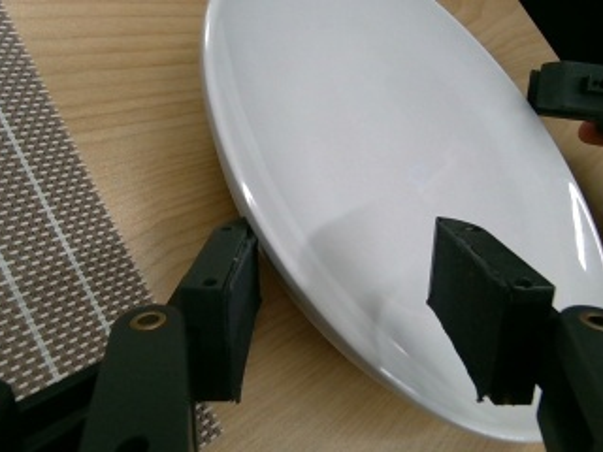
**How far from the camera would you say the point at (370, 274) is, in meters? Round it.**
0.13 m

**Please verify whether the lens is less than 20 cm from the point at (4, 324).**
Yes

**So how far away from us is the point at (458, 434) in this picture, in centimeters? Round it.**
14 cm

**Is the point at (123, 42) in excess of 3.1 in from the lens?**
Yes

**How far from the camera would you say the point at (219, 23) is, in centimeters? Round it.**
12 cm

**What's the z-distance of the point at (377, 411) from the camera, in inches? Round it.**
5 in

